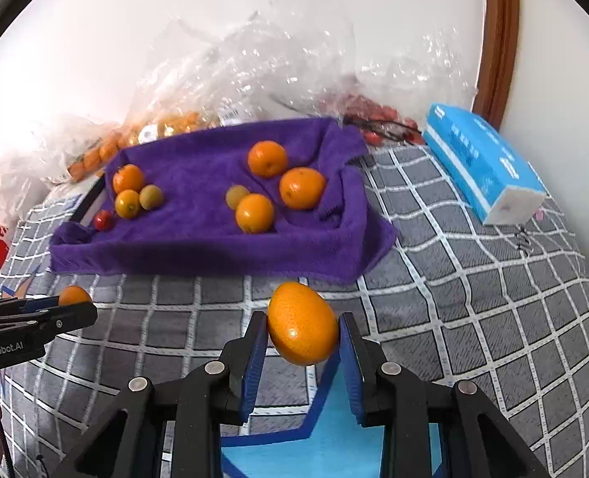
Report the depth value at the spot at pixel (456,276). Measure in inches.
6.5 inches
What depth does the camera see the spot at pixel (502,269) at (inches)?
6.4 inches
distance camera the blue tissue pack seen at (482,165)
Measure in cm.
18.9 centimetres
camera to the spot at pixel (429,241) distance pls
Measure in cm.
19.6 centimetres
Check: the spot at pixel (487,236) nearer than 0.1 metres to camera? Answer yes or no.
no
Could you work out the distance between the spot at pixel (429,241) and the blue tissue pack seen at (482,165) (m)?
0.098 metres
